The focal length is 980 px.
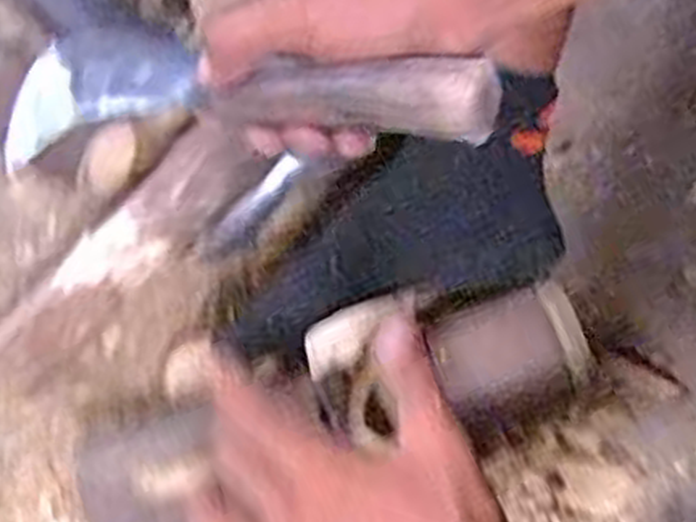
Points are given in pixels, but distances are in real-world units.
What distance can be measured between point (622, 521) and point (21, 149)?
15.82 inches

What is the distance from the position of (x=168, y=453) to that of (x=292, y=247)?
16.4 centimetres

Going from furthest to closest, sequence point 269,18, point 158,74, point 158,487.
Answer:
point 158,487, point 158,74, point 269,18

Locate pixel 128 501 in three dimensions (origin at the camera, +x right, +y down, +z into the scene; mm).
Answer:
(-123, 137, 575)

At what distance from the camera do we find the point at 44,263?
0.70m

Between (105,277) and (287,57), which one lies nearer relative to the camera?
(287,57)

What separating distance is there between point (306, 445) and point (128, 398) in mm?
229

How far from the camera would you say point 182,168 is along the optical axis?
0.59 meters

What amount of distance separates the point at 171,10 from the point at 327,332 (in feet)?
0.99

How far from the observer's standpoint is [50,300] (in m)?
0.61

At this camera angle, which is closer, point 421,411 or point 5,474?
point 421,411

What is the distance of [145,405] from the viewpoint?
648 mm

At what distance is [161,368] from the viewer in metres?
0.66

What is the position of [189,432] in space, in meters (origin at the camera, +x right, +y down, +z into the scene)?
(-0.092, 0.101, 0.592)

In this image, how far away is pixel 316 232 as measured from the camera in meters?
0.67

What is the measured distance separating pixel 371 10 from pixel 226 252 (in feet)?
0.96

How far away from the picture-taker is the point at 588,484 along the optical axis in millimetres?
601

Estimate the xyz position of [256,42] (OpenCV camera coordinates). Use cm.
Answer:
(-3.8, -9.3, 42.8)

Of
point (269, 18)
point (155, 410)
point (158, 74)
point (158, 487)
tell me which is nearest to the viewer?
point (269, 18)

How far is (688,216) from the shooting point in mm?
648

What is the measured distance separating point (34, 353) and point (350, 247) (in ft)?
0.67

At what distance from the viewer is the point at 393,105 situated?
414mm

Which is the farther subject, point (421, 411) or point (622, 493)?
point (622, 493)
